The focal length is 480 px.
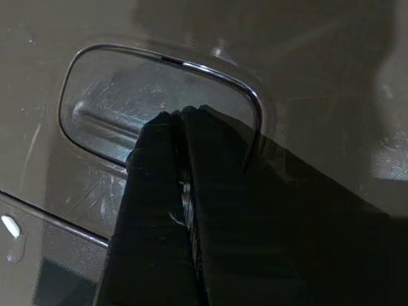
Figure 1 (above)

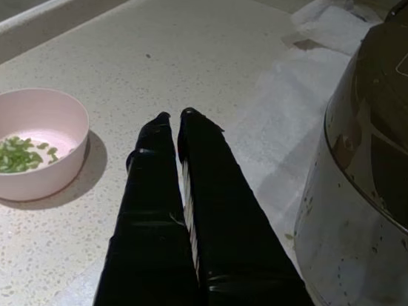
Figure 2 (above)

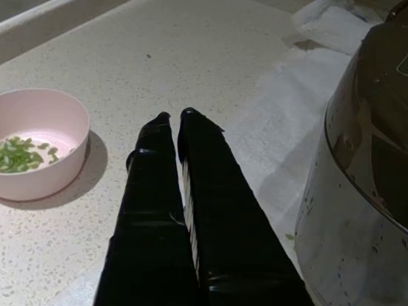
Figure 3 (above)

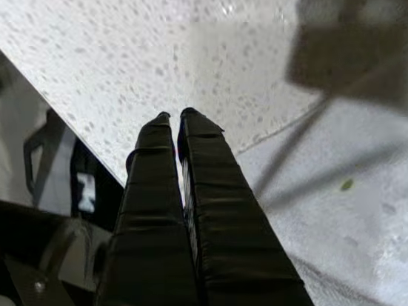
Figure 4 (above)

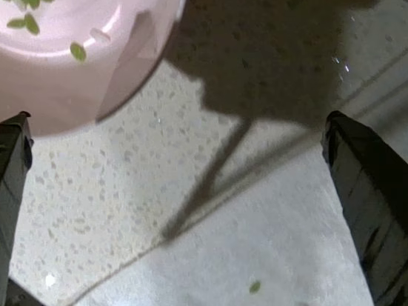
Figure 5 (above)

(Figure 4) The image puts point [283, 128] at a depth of 25.2 centimeters.
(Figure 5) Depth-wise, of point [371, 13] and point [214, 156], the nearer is point [371, 13].
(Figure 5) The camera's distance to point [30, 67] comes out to 18.2 centimeters.
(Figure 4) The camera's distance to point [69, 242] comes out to 46.5 centimeters.
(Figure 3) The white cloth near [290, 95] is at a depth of 51.8 centimeters.
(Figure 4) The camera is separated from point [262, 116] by 25.2 centimeters.
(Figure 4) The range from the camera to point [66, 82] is 26.9 centimeters.
